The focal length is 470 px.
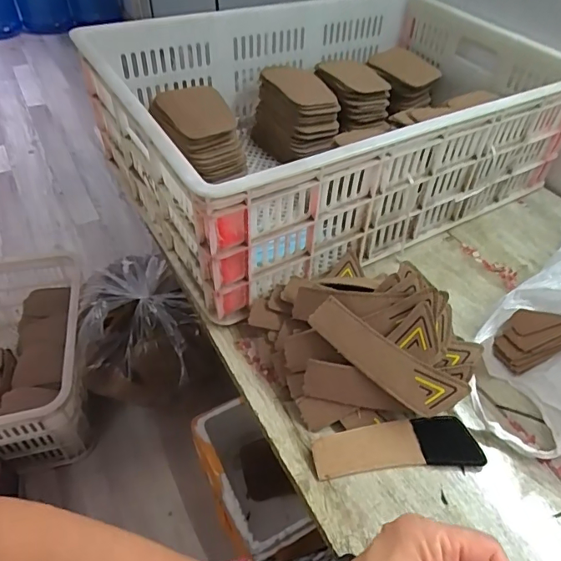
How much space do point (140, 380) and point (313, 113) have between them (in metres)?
0.58

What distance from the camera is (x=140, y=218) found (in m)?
1.69

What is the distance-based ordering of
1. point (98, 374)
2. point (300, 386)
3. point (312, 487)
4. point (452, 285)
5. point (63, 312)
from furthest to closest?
point (63, 312)
point (98, 374)
point (452, 285)
point (300, 386)
point (312, 487)

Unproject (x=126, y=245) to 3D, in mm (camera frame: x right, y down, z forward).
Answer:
(-519, -117, 1635)

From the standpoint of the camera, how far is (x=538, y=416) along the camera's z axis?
46.6 cm

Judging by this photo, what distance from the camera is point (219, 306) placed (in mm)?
514

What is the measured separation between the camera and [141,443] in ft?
3.44

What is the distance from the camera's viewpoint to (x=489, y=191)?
70.9 centimetres

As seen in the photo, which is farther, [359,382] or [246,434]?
[246,434]

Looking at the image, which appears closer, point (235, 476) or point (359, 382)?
point (359, 382)

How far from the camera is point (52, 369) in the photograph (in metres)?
1.03

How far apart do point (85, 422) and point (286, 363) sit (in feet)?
2.19

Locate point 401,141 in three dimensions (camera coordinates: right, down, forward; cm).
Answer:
(13.0, -14.9, 50.2)

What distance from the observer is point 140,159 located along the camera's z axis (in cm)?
61.2

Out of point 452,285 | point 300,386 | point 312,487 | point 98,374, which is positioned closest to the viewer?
point 312,487

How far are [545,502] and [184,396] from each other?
2.284 feet

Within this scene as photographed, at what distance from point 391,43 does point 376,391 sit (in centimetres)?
77.1

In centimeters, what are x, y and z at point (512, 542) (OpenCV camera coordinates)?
(19.6, 22.1, 39.1)

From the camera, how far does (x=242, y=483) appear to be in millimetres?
961

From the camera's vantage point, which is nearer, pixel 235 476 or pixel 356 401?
pixel 356 401

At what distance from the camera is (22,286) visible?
1.24 metres

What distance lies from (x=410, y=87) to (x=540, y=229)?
346mm

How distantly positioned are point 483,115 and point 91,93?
0.55 metres
